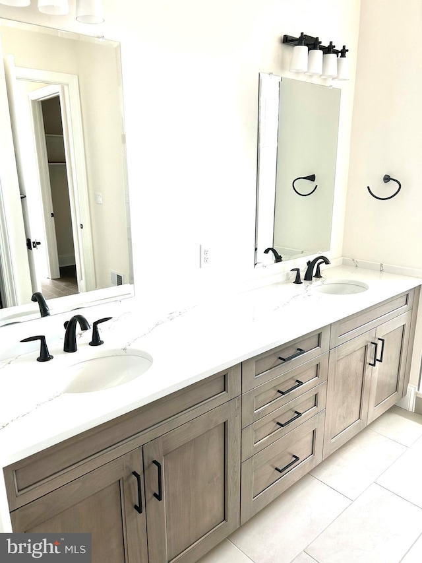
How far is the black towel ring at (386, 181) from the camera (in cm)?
261.3
